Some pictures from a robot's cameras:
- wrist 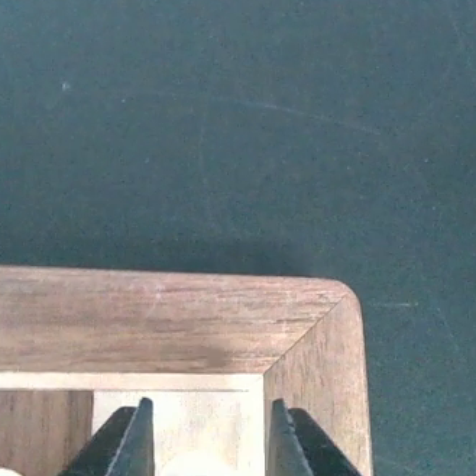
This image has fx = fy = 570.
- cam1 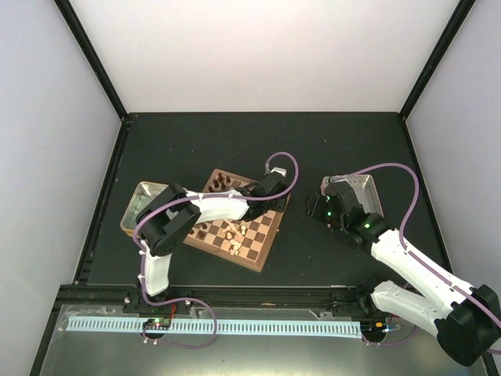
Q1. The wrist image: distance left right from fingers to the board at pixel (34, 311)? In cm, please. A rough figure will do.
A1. Left: 3 centimetres

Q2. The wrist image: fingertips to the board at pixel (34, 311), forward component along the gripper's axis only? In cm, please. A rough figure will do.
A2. 2 centimetres

